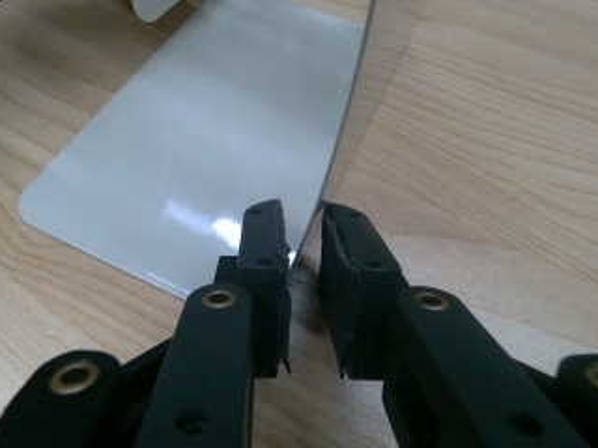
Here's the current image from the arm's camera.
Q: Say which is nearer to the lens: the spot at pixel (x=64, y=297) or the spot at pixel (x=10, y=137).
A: The spot at pixel (x=64, y=297).
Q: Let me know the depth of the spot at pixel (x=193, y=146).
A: ~134 mm.
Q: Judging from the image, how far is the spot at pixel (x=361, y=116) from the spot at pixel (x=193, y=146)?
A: ~57 mm.
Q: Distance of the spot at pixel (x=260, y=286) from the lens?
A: ~72 mm.
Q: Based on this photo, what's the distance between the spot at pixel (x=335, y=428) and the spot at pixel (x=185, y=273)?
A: ~55 mm.
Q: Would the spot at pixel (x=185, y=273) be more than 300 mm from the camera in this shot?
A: No.
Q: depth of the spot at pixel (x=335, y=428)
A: ~95 mm.
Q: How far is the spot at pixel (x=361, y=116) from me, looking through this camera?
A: ~138 mm.
